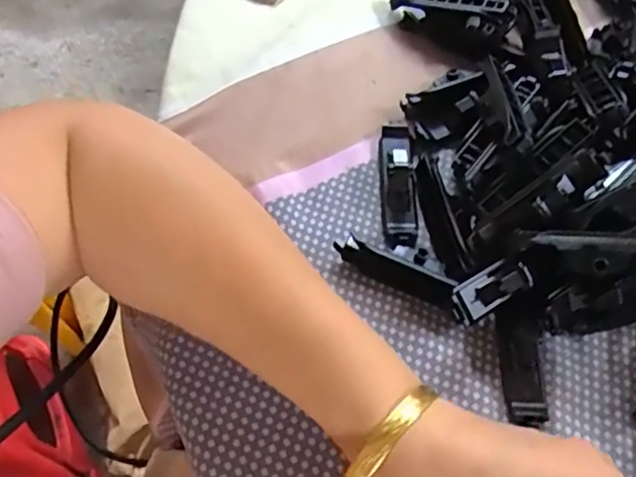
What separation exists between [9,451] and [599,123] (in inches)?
30.84

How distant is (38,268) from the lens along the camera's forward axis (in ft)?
0.836

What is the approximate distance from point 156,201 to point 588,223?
0.642 ft

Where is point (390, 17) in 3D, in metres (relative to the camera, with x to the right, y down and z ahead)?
(0.049, -0.148, 0.409)

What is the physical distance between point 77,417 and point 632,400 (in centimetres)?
96.5

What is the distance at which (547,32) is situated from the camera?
375 mm

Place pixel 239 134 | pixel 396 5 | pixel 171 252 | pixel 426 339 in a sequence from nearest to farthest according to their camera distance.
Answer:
pixel 171 252
pixel 426 339
pixel 239 134
pixel 396 5

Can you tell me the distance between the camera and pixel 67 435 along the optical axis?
98.5 cm

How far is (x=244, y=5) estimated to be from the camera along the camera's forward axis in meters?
0.421

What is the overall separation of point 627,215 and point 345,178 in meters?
0.146

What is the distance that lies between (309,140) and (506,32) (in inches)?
6.14

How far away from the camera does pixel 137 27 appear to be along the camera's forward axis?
1629 millimetres

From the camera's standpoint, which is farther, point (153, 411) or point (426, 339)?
point (153, 411)

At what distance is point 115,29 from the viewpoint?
5.433 feet

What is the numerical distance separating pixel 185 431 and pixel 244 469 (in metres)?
0.033

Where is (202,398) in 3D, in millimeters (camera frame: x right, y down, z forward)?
(-53, 73, 286)

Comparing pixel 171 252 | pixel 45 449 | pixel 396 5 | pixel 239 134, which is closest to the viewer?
pixel 171 252

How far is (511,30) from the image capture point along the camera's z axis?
40.5cm

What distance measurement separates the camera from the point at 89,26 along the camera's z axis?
1757 mm

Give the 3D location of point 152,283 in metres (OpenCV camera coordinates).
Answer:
(-0.073, 0.020, 0.275)

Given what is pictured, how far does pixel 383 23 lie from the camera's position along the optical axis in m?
0.407

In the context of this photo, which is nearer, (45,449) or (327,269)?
(327,269)

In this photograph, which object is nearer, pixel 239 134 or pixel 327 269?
pixel 327 269
